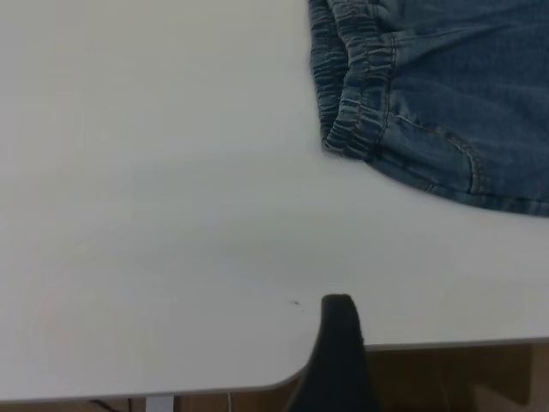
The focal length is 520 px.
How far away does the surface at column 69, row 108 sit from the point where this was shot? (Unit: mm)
approximately 488 mm
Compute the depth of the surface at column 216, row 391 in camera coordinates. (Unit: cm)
approximately 38.5 cm
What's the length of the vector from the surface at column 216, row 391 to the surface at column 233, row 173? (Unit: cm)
approximately 18.0 cm
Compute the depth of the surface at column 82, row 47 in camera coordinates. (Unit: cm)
approximately 51.3 cm
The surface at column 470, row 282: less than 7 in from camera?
no
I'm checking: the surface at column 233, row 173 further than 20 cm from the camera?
yes
